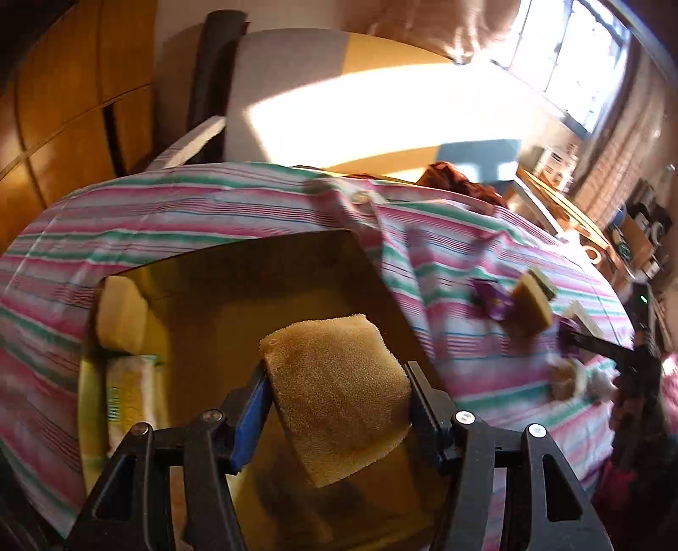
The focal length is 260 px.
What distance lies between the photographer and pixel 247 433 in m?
0.072

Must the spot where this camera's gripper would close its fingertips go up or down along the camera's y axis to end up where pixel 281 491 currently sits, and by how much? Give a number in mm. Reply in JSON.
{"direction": "down", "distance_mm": 114}

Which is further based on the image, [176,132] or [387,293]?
[176,132]

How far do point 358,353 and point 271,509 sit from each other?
0.155 metres

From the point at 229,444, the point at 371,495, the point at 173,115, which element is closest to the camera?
the point at 229,444

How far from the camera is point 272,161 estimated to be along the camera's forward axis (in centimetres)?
81.9

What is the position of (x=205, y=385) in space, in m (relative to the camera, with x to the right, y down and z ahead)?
(-0.114, 0.076, 0.196)

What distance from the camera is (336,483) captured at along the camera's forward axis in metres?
0.166

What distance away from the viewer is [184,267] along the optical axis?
0.223 metres

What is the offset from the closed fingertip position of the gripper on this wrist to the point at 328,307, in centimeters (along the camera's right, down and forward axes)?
(-0.9, -2.4, 13.3)

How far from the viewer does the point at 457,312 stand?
11.04 inches

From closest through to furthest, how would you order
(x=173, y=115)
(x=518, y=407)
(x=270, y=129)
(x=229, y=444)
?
(x=229, y=444)
(x=518, y=407)
(x=270, y=129)
(x=173, y=115)

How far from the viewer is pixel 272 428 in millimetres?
186

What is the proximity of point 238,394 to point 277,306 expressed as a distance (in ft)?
0.572

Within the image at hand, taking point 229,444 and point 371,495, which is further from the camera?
point 371,495

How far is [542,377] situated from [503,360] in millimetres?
81

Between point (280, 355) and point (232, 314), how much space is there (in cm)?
15.6

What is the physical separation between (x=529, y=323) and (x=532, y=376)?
0.073m

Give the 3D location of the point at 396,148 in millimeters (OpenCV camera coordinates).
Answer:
(207, -515, 783)

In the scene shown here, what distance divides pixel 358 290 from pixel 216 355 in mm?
155

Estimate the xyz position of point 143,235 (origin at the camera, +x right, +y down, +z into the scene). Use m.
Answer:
(-0.273, -0.086, 0.286)

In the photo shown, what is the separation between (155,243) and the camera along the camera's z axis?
28.1cm

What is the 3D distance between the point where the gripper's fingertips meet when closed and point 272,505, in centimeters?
13.3

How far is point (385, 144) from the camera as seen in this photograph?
0.777 meters

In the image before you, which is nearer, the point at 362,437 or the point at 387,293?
the point at 362,437

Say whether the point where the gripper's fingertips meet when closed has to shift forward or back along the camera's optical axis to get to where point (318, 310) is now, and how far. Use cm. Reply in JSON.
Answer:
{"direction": "forward", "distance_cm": 12.8}

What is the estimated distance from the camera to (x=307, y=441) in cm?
8.9
